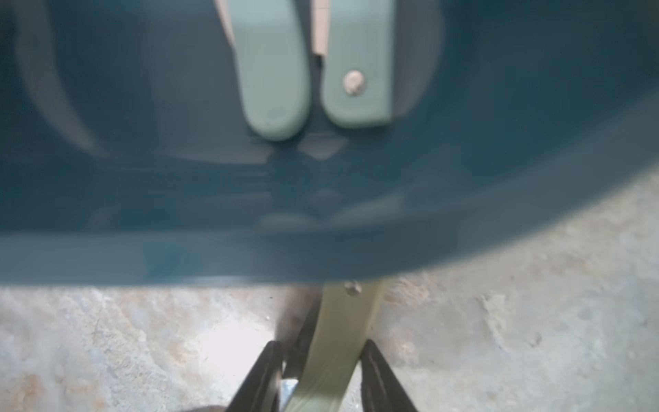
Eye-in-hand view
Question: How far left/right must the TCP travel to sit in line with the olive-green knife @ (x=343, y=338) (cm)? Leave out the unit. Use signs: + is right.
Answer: 0.8

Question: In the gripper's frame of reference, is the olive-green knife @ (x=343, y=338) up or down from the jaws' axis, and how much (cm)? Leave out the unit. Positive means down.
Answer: -1.2

